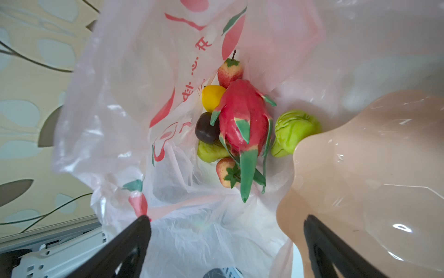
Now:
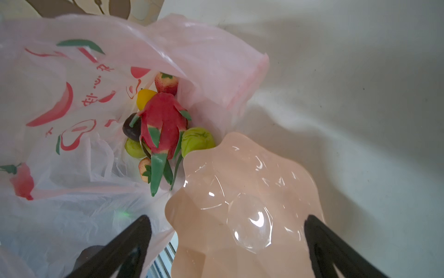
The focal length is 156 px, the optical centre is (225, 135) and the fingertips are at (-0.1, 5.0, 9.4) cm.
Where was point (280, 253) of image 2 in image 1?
out of view
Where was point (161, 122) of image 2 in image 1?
[248, 112]
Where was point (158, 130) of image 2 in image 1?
[247, 122]
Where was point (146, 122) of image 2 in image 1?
[227, 116]
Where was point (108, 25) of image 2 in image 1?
out of view
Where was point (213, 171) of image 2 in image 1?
[334, 160]
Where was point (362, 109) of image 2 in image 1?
out of view
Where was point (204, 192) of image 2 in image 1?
[322, 190]
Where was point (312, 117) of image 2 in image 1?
out of view
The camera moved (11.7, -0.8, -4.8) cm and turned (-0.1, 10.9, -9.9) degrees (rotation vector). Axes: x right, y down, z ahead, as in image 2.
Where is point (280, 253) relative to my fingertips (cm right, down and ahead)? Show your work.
Same point in image 1: out of view, so can't triangulate
Depth by eye ≈ 20.7 cm
Right of the camera ≈ 7.2 cm
Down from the camera ≈ 14.7 cm
Offset = (right, down, depth) − fingertips = (7.2, 14.7, 20.7) − (-0.1, 5.0, 9.4) = (7.3, 9.7, 11.3) cm
If I closed now, would that point be between the fingertips? no
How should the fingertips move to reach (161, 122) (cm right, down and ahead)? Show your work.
Same point in image 1: (248, 112)
Lens distortion: small
Corrected for the turn = (248, 112) rotated by (0.1, -10.9, 9.9) degrees = (222, 114)
Disparity in x = 222 − 161 = 61 px
Pixels from centre = 222 − 225 = -3 px
Depth = (focal length × move right − pixels from centre × move ahead) ÷ disparity = (156 × 11.7 − (-3) × (-4.8)) ÷ 61 = (1825.2 − 14.4) ÷ 61 = 1810.8 ÷ 61 = 29.7 cm
Right of the camera = (x − centre x) × depth ÷ focal length = (161 − 225) × 29.7 ÷ 156 = -12.2 cm
Down from the camera = (y − centre y) × depth ÷ focal length = (122 − 135) × 29.7 ÷ 156 = -2.5 cm
Offset = (right, down, depth) − fingertips = (-12.2, -2.5, 29.7) − (-0.1, 5.0, 9.4) = (-12.1, -7.5, 20.3) cm
If I closed now, would that point be between the fingertips? no
